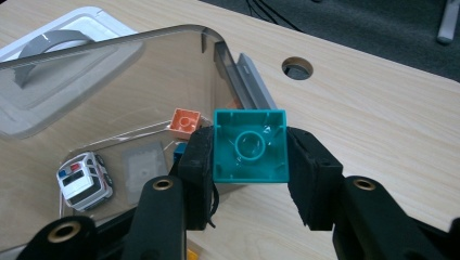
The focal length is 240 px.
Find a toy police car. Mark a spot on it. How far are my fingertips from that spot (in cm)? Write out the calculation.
Where the fingertips would meet: at (248, 148), depth ≈ 11.2 cm
Toy police car: at (85, 180), depth ≈ 23.8 cm
Ahead = object depth - fingertip depth = 23.8 - 11.2 = 12.6 cm
Right of the fingertips ≈ -15.5 cm
Down from the fingertips ≈ 4.2 cm
Straight-line distance = √(ahead² + right² + down²) = √(12.6² + (-15.5)² + 4.2²) = 20.4 cm
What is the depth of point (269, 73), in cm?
36.4
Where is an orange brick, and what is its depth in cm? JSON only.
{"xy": [183, 119], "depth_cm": 29.3}
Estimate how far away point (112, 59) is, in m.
0.220
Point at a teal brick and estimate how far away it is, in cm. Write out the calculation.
Position in the image: (250, 146)
Edge pixels: (250, 109), (250, 182)
Size in the image = 182 - 109 = 73 px
True size ≈ 3.1 cm
Distance from the camera = focal length × true size / size in the image = 240 × 3.1 / 73 = 10.2 cm
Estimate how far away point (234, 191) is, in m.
0.276
